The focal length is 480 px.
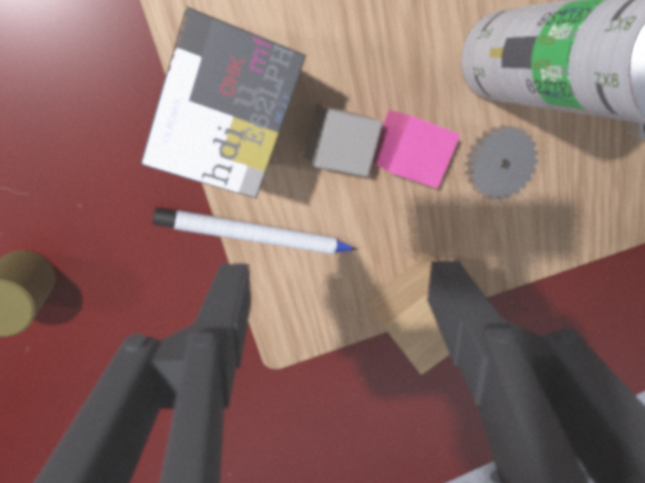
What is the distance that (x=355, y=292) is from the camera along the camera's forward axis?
340 mm

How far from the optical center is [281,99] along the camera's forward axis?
19.8 cm

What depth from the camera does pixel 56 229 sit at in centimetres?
27.7

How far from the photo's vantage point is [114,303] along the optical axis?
0.990ft

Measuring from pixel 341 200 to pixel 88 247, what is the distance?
157 millimetres

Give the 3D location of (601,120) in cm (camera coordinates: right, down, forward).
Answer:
(19.2, -8.4, 33.8)

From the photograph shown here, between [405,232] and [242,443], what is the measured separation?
0.196 m

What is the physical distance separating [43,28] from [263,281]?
18.9 cm

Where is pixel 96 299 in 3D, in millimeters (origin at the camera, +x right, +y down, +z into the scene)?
(-140, 36, 298)

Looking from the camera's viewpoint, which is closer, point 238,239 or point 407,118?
point 407,118

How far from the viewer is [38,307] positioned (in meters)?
0.256

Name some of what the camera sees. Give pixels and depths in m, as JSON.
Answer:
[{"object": "gear", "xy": [491, 157], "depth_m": 0.318}, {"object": "box", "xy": [221, 104], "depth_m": 0.193}, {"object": "pen", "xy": [248, 231], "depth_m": 0.294}, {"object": "block", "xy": [414, 147], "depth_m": 0.276}, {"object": "cylinder", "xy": [10, 294], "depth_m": 0.244}, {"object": "can", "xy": [616, 53], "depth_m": 0.186}]

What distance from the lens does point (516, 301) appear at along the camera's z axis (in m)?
0.378

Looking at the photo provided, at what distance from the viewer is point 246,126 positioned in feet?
0.653

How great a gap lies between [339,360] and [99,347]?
16.4 centimetres

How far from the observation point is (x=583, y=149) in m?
0.343
